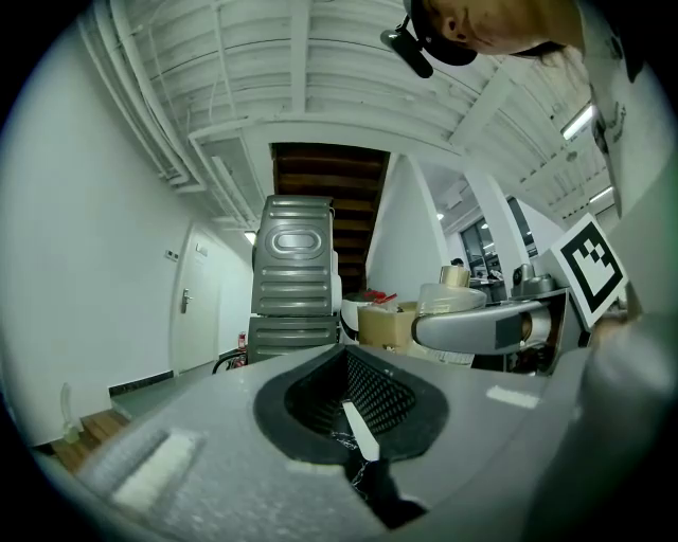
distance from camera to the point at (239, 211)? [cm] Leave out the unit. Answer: 200.1
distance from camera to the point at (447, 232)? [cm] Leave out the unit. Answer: 639.4
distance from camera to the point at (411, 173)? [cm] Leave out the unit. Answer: 132.9
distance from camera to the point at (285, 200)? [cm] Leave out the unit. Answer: 101.9
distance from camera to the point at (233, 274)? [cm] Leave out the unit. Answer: 291.9
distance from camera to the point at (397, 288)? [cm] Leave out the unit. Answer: 167.6
